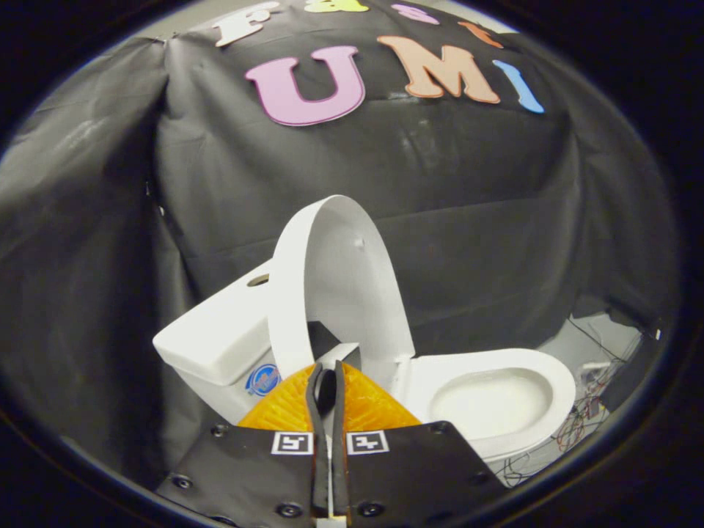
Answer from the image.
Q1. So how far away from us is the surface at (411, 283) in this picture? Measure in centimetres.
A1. 65.9 centimetres

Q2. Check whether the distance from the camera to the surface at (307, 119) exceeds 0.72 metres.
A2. no

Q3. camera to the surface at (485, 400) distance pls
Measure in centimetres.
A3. 35.9 centimetres

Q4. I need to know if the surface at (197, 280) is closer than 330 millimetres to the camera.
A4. no

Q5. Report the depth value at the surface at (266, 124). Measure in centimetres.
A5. 47.6 centimetres

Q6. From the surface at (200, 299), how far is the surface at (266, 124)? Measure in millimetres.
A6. 569 millimetres

